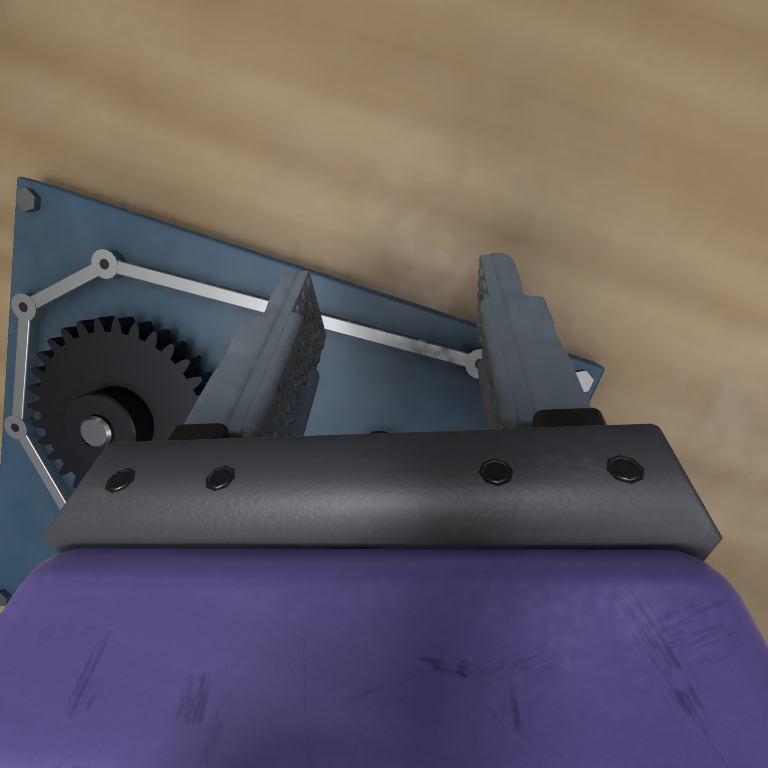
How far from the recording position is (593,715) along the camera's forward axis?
3.9 centimetres

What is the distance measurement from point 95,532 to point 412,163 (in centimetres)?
22.3

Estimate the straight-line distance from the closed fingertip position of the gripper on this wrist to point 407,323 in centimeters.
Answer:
7.8

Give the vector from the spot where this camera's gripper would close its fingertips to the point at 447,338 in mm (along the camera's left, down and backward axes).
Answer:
(-30, 6, -77)

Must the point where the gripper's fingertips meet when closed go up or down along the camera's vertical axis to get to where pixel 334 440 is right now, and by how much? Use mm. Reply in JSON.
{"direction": "down", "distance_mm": 40}

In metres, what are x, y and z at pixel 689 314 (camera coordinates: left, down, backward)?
(-0.165, -0.038, -0.226)

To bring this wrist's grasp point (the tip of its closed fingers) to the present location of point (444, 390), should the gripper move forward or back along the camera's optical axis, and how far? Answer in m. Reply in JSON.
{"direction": "forward", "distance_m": 0.084}

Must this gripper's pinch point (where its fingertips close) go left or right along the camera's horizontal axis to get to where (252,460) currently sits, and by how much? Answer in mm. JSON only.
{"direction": "left", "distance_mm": 26}

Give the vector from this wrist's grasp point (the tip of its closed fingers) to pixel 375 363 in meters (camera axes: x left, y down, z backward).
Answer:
(0.009, 0.019, -0.085)

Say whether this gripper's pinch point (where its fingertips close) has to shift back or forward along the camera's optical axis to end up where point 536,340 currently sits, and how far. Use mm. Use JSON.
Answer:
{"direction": "back", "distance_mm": 52}

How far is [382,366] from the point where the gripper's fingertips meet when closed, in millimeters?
88

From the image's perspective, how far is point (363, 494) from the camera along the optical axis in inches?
2.42

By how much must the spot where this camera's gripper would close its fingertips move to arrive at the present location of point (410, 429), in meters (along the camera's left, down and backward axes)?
(-0.011, 0.057, -0.092)

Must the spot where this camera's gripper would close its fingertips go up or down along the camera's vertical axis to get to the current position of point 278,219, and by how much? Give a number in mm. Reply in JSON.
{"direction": "up", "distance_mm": 64}

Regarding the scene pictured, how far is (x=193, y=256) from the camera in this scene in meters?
0.234

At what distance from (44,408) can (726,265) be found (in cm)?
38.8

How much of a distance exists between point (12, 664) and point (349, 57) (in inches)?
10.39

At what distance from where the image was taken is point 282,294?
0.132 metres

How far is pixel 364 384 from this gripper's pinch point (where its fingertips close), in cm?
9.6

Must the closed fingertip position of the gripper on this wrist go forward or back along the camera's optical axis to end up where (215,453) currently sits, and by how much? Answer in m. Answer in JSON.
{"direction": "back", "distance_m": 0.079}
